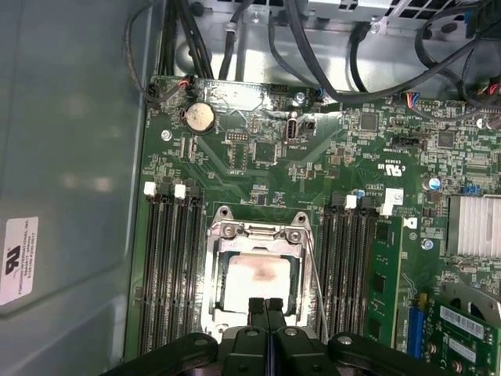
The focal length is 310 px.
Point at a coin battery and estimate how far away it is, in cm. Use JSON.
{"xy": [197, 117], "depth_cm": 21.9}
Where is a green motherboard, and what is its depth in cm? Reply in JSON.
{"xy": [258, 168], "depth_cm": 22.4}
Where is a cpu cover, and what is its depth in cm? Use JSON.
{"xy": [255, 233], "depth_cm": 21.7}
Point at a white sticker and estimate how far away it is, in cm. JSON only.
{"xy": [18, 258], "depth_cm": 11.2}
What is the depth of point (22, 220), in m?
0.112
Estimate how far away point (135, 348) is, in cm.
21.7
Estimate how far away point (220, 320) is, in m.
0.213
